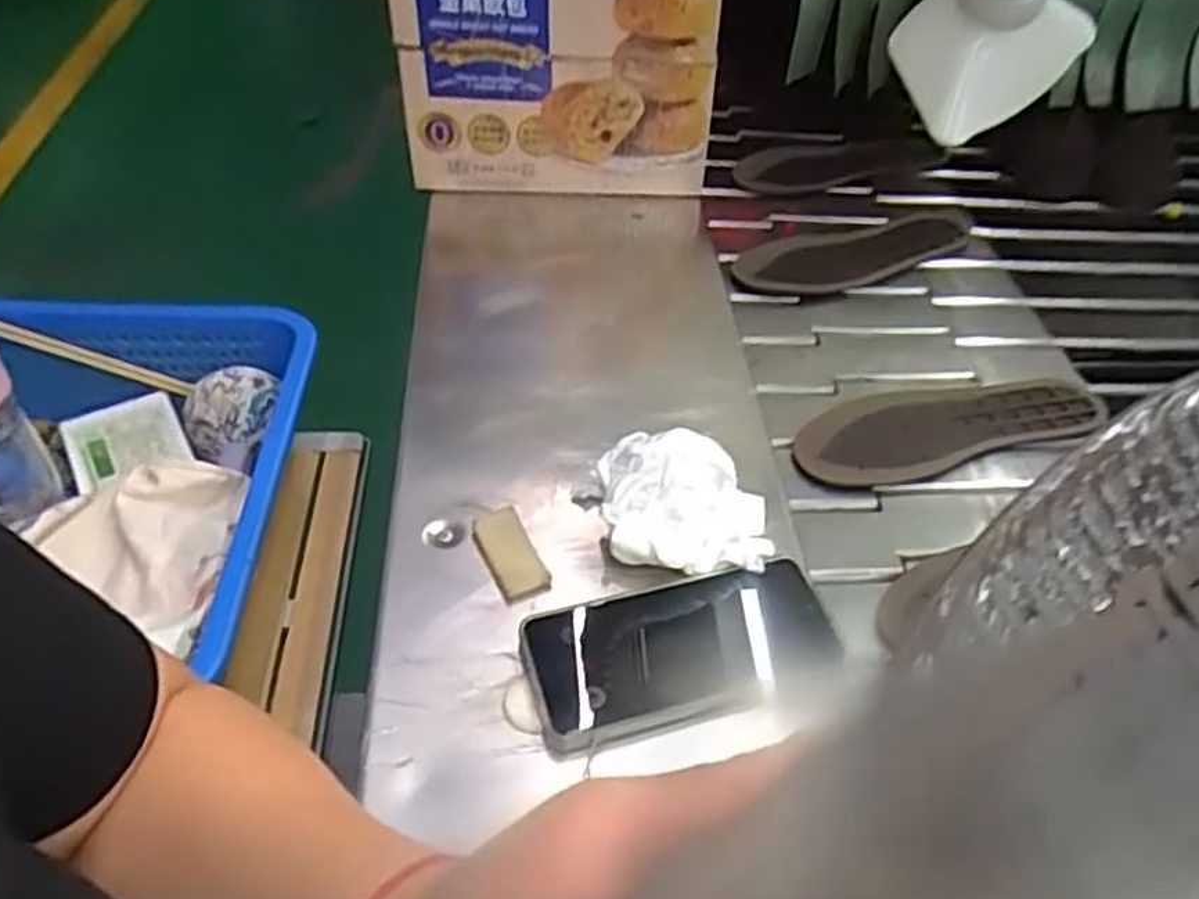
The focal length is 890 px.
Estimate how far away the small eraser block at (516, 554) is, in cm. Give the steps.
Edges: (485, 512), (532, 597)
Actual span ≈ 5.7 cm
Span in pixels = √((532 − 485)² + (597 − 512)²) = 97 px
Depth = focal length × actual span ÷ span in pixels = 890 × 5.7 ÷ 97 = 52.3 cm
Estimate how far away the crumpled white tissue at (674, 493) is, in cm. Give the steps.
Edges: (598, 507), (765, 507)
Actual span ≈ 10.2 cm
Span in pixels = 765 − 598 = 167 px
Depth = focal length × actual span ÷ span in pixels = 890 × 10.2 ÷ 167 = 54.4 cm
